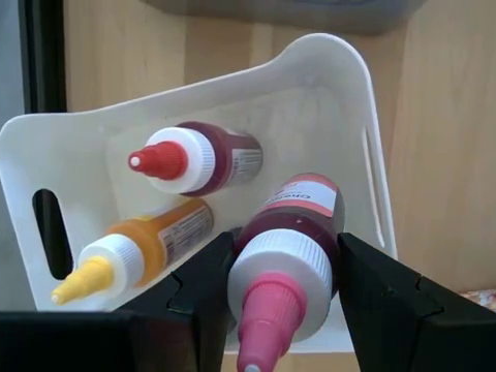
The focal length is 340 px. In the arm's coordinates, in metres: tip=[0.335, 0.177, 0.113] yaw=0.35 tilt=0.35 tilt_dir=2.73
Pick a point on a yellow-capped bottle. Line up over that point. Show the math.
Yellow-capped bottle: pixel (134, 253)
Spot straight below the gripper: (283, 247)
Error right in the image ≈ -0.075 m
Error up in the image ≈ -0.016 m
Image right, in the arm's axes = (cos(yaw), sin(yaw)) = (cos(0.35), sin(0.35)) = (0.939, 0.343)
Image up, in the arm's axes = (-sin(yaw), cos(yaw)) = (-0.343, 0.939)
Move = error right * image right + error up * image up = -0.075 * (0.939, 0.343) + (-0.016) * (-0.343, 0.939) = (-0.065, -0.041) m
Goal = tip + move = (0.335, 0.177) + (-0.065, -0.041) = (0.270, 0.136) m
Length of the move = sqrt((-0.065)^2 + (-0.041)^2) = 0.077 m
Lined up before the move (within 0.02 m)? 0.077 >= 0.02, so no
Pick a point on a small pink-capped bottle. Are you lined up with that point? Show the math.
Small pink-capped bottle: pixel (286, 262)
Spot straight below the gripper: (283, 247)
Error right in the image ≈ 0.006 m
Error up in the image ≈ 0.004 m
Image right, in the arm's axes = (cos(yaw), sin(yaw)) = (cos(0.35), sin(0.35)) = (0.939, 0.343)
Image up, in the arm's axes = (-sin(yaw), cos(yaw)) = (-0.343, 0.939)
Move = error right * image right + error up * image up = 0.006 * (0.939, 0.343) + 0.004 * (-0.343, 0.939) = (0.004, 0.006) m
Goal = tip + move = (0.335, 0.177) + (0.004, 0.006) = (0.339, 0.183) m
Length of the move = sqrt(0.004^2 + 0.006^2) = 0.007 m
Lined up (within 0.02 m)? 0.007 < 0.02, so yes
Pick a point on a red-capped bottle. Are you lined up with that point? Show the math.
Red-capped bottle: pixel (194, 160)
Spot straight below the gripper: (283, 247)
Error right in the image ≈ -0.039 m
Error up in the image ≈ 0.028 m
Image right, in the arm's axes = (cos(yaw), sin(yaw)) = (cos(0.35), sin(0.35)) = (0.939, 0.343)
Image up, in the arm's axes = (-sin(yaw), cos(yaw)) = (-0.343, 0.939)
Move = error right * image right + error up * image up = -0.039 * (0.939, 0.343) + 0.028 * (-0.343, 0.939) = (-0.046, 0.013) m
Goal = tip + move = (0.335, 0.177) + (-0.046, 0.013) = (0.289, 0.190) m
Length of the move = sqrt((-0.046)^2 + 0.013^2) = 0.048 m
Lined up (within 0.02 m)? 0.048 >= 0.02, so no
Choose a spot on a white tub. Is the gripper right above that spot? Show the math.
White tub: pixel (32, 145)
Spot straight below the gripper: (283, 247)
Error right in the image ≈ -0.151 m
Error up in the image ≈ 0.035 m
Image right, in the arm's axes = (cos(yaw), sin(yaw)) = (cos(0.35), sin(0.35)) = (0.939, 0.343)
Image up, in the arm's axes = (-sin(yaw), cos(yaw)) = (-0.343, 0.939)
Move = error right * image right + error up * image up = -0.151 * (0.939, 0.343) + 0.035 * (-0.343, 0.939) = (-0.154, -0.019) m
Goal = tip + move = (0.335, 0.177) + (-0.154, -0.019) = (0.181, 0.158) m
Length of the move = sqrt((-0.154)^2 + (-0.019)^2) = 0.155 m
Lined up (within 0.02 m)? 0.155 >= 0.02, so no
